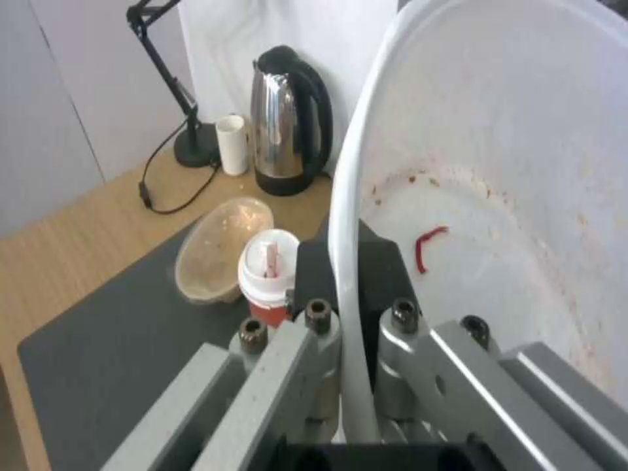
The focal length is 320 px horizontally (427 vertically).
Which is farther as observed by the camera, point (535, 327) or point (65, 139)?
point (65, 139)

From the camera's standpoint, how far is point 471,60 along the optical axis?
0.17 m

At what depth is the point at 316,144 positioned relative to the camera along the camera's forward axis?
755 mm

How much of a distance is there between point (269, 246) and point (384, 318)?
0.27 meters

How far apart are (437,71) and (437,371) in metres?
0.14

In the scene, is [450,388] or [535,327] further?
[535,327]

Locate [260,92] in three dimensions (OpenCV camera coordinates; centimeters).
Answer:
(-11.6, -22.8, 68.3)

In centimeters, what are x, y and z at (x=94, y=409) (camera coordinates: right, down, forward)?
(-32.7, 19.6, 46.9)

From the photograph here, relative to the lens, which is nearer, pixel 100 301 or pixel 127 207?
pixel 100 301

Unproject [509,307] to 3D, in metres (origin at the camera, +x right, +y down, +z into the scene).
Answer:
(0.120, 0.034, 0.195)

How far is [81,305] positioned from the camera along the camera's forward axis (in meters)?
0.58

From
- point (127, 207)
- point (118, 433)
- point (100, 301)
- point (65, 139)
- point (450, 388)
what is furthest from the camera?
point (65, 139)

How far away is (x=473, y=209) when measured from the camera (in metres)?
0.20

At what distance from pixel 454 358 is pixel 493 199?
6.28 inches

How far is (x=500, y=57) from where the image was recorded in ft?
0.58

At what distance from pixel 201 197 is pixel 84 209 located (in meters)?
0.27

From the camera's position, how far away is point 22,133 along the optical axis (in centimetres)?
101.2

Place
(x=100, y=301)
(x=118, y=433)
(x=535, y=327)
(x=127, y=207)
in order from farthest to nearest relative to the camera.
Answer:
(x=127, y=207) → (x=100, y=301) → (x=118, y=433) → (x=535, y=327)

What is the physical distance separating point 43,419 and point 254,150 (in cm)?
52.6

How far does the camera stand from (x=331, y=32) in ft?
2.15

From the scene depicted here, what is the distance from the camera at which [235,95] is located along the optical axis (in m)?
1.03

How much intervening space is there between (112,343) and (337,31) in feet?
1.98

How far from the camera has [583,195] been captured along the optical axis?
0.19m
